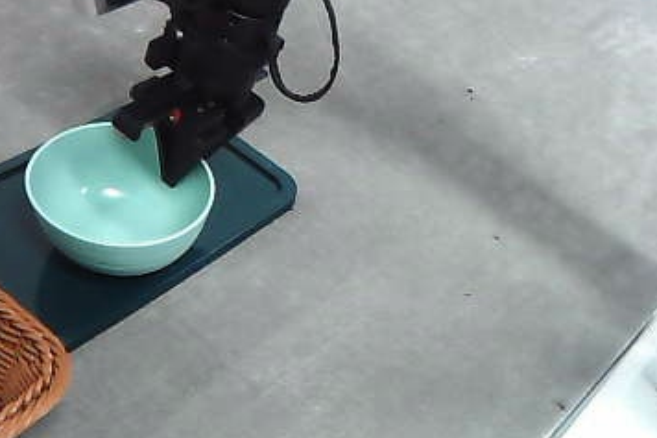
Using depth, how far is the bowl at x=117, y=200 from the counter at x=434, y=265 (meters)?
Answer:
About 0.238 m, straight-line.
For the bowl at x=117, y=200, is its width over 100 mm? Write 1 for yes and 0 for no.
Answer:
1
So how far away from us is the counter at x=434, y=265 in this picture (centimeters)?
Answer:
Around 63.1 cm.
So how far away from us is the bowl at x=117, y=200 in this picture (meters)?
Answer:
Approximately 0.597 m.
